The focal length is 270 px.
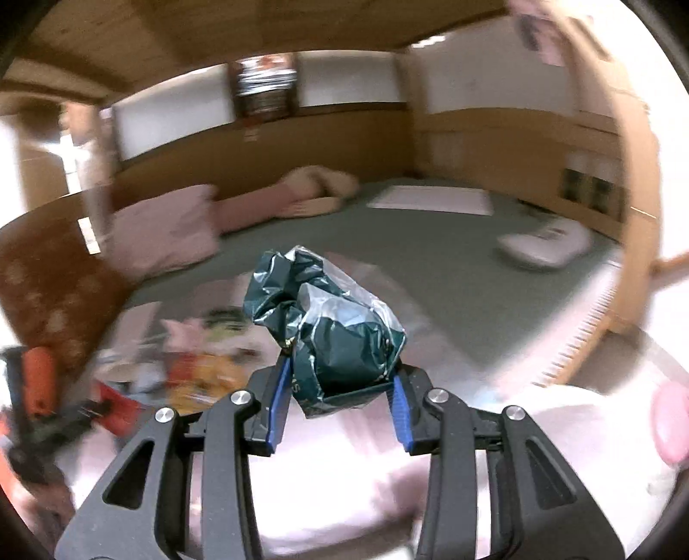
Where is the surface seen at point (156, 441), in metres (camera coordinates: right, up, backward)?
(-0.052, -0.045, -0.050)

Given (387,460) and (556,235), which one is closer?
(387,460)

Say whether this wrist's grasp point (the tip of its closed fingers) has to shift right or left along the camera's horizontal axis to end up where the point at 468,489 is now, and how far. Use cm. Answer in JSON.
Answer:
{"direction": "right", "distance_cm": 2.8}

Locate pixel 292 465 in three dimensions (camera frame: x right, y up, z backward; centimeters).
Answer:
(-6.0, -22.8, -26.5)

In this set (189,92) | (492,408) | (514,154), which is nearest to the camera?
(492,408)

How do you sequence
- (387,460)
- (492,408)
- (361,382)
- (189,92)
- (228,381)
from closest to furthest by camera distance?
(361,382) < (387,460) < (492,408) < (228,381) < (189,92)

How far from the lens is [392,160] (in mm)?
1577

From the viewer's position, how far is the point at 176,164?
115.0cm

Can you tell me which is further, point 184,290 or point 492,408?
point 184,290

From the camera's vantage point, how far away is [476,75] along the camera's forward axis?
94.2 centimetres

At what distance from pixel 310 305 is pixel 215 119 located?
62.27 inches

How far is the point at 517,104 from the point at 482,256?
34.68 inches

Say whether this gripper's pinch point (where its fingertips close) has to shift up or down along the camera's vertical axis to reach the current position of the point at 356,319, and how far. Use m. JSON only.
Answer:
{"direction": "up", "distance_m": 0.021}

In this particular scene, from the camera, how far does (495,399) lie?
298 millimetres

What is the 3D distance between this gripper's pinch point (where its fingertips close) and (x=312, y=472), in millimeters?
235

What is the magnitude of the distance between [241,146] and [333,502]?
151.9 centimetres

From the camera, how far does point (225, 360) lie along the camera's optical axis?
1.220ft

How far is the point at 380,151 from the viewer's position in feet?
4.997

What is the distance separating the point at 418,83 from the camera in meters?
1.321

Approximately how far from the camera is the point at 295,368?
0.321ft

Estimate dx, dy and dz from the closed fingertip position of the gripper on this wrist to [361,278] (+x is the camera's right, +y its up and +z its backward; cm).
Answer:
(4.5, 4.0, -46.6)

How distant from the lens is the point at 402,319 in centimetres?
47.1

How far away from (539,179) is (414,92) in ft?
3.289

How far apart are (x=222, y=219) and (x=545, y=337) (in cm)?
116.2

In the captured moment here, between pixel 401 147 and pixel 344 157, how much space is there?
0.417 meters

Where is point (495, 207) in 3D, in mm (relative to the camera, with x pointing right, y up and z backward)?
(657, 309, -960)

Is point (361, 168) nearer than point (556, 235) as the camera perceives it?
No
